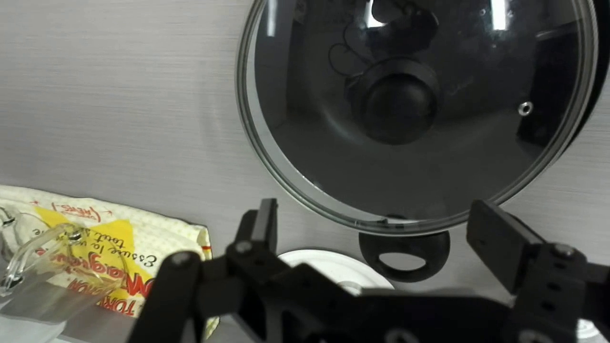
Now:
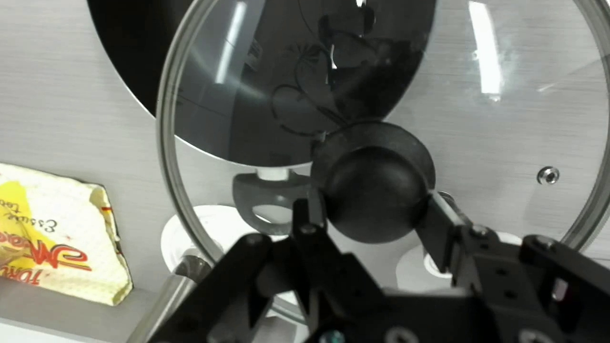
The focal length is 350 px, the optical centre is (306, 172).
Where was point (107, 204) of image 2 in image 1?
[208, 243]
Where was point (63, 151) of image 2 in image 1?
[175, 195]
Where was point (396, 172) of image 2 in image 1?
moved
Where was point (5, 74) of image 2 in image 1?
[135, 129]
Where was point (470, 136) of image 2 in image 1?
[589, 193]
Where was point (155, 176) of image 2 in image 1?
hidden
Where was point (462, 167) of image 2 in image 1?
[577, 222]
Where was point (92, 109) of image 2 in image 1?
[210, 160]
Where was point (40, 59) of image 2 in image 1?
[170, 117]
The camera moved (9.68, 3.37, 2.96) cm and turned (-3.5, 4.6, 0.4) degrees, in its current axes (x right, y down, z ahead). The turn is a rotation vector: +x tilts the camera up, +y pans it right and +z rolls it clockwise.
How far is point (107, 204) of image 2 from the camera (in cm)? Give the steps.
Match in image 1: (208, 243)
Lens distortion: small
With the camera's turn undone = (208, 243) rotated by (3.5, -4.6, -0.4) degrees = (179, 223)
Disparity in x = 179 - 107 = 72 px
Pixels from centre = 179 - 306 = -127 px
Depth = (focal length · move right - pixels from centre · move ahead) / disparity = (350 · 9.68 - (-127) · 2.96) / 72 = (3388 - (-375.92)) / 72 = 3763.92 / 72 = 52.3 cm
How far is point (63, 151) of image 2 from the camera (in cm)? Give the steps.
Match in image 1: (175, 195)
Lens distortion: small
With the camera's turn undone = (175, 195) rotated by (3.5, -4.6, -0.4) degrees = (142, 175)
Disparity in x = 142 - 63 = 79 px
Pixels from centre = 142 - 306 = -164 px
Depth = (focal length · move right - pixels from centre · move ahead) / disparity = (350 · 9.68 - (-164) · 2.96) / 79 = (3388 - (-485.44)) / 79 = 3873.44 / 79 = 49.0 cm
